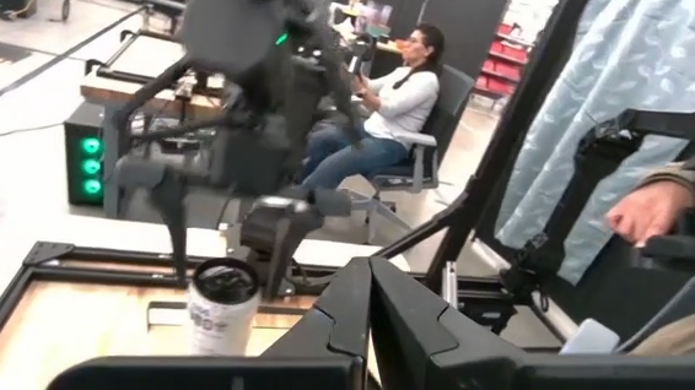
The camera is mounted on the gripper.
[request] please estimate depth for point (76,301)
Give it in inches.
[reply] I'd say 23.6 inches.
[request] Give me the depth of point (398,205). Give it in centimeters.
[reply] Approximately 291.8 centimeters.
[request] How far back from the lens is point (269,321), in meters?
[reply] Estimated at 0.676 meters.
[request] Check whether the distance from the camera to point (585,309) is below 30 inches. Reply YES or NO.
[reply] NO
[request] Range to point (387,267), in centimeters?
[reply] Maybe 9.7 centimeters.
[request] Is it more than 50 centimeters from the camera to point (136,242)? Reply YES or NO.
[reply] YES
